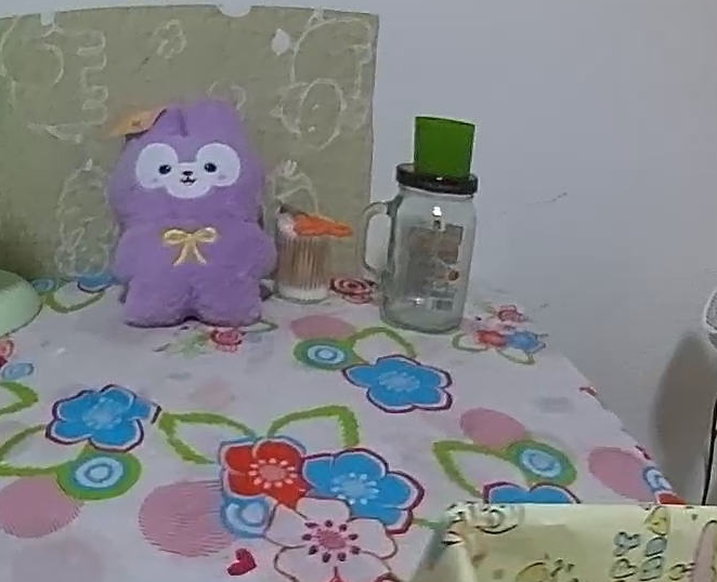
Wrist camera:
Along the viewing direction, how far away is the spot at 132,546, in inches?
The estimated depth of the spot at 132,546 from the camera is 11.9 in.
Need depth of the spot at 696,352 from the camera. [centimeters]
The spot at 696,352 sits 85.6 cm from the camera.
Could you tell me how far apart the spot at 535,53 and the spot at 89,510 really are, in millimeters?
Straight-line distance, the spot at 535,53 to the spot at 89,510: 630 mm.
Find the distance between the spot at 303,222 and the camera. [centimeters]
The spot at 303,222 is at a depth of 60.9 cm.
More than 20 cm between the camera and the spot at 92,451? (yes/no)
Yes
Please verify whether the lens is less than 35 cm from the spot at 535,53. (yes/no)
No
